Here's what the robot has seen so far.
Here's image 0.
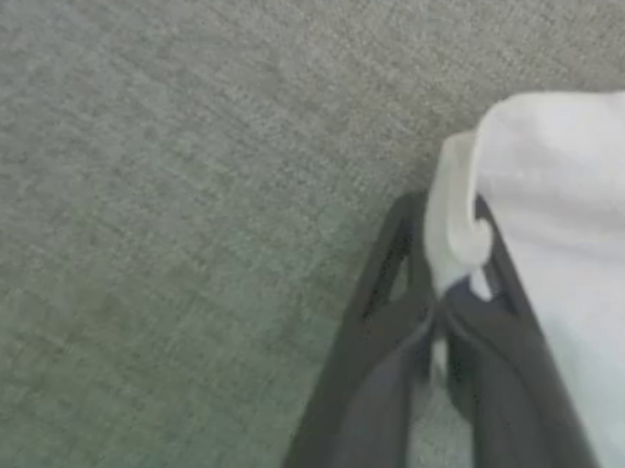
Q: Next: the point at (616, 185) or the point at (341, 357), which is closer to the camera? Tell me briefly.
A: the point at (341, 357)
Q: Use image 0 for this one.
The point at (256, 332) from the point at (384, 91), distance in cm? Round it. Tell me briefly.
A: 4 cm or so.
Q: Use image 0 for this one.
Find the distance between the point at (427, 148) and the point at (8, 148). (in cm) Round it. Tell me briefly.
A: Close to 6 cm.
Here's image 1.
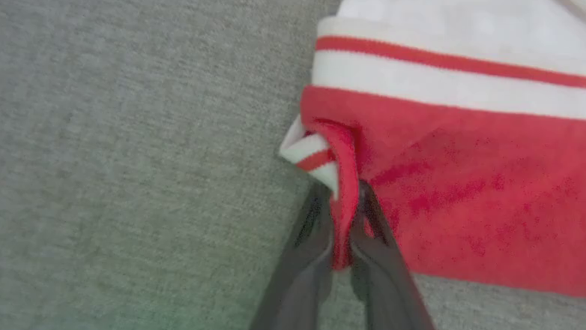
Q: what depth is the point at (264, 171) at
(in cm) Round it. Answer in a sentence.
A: That's 10 cm.
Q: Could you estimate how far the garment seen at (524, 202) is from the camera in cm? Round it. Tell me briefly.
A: Roughly 10 cm from the viewpoint.
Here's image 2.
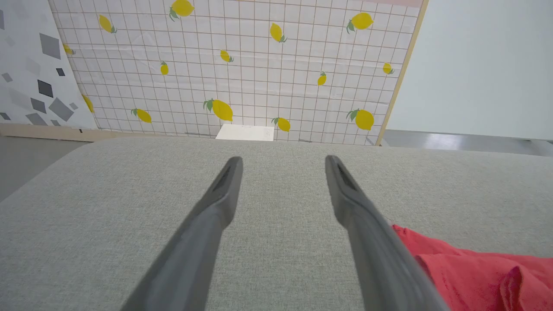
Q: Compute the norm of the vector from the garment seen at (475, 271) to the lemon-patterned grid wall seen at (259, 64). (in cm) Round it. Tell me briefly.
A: About 77 cm, straight-line.
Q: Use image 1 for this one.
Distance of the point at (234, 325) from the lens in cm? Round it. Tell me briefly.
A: Around 9 cm.
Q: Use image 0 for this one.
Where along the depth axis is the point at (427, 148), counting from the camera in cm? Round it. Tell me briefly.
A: Looks like 11 cm.
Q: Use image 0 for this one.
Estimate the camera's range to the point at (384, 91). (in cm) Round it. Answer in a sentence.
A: The depth is 11 cm.
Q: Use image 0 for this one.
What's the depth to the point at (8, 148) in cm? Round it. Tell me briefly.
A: Close to 10 cm.
